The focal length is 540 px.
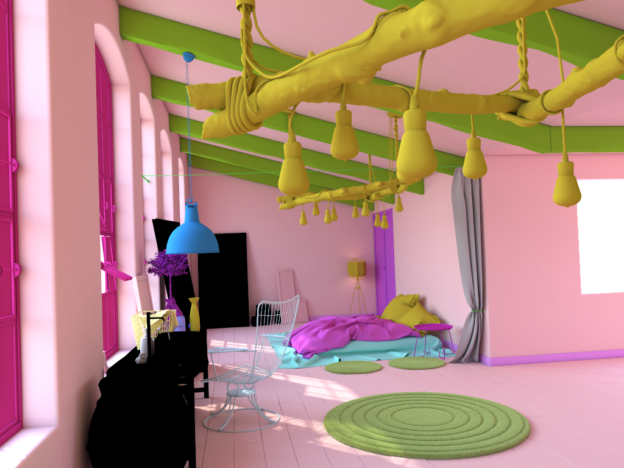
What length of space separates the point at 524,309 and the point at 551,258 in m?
0.82

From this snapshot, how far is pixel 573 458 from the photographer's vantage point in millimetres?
4146

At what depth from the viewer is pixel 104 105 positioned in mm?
5476

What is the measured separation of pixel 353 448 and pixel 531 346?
4.09 m

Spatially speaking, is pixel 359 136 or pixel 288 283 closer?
pixel 359 136

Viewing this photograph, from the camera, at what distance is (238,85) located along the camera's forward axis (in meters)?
1.84

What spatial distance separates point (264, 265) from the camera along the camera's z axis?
13075mm

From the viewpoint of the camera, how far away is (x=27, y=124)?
3.15 m

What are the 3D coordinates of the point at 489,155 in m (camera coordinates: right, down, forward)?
(2.48, -1.18, 7.56)

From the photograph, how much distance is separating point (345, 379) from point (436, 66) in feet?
13.2

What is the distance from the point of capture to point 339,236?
526 inches

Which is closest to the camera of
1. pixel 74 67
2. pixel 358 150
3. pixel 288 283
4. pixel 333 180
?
pixel 358 150

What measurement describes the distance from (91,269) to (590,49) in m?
3.84

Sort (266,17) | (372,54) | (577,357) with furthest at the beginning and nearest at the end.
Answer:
(577,357) > (266,17) > (372,54)

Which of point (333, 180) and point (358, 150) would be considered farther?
point (333, 180)

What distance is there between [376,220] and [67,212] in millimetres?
4924

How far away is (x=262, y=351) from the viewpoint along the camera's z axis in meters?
9.21

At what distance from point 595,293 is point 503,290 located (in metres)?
1.42

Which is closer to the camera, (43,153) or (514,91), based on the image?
(514,91)

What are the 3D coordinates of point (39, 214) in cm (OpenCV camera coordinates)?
(-158, -15, 315)

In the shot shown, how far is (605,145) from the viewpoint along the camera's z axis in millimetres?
5951

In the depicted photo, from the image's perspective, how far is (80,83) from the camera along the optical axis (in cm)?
382

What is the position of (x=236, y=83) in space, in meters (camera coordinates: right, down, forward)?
(-0.26, -0.53, 1.84)
